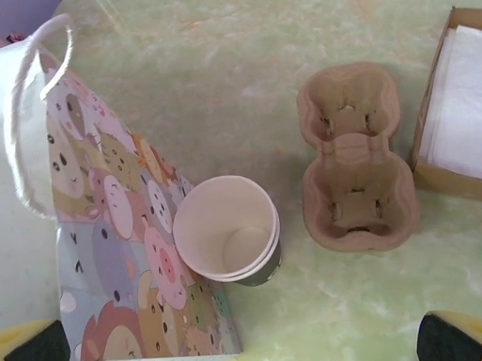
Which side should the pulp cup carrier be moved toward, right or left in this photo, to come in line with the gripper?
Left
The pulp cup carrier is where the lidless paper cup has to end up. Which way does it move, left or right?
Right
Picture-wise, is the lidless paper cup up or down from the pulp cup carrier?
Down
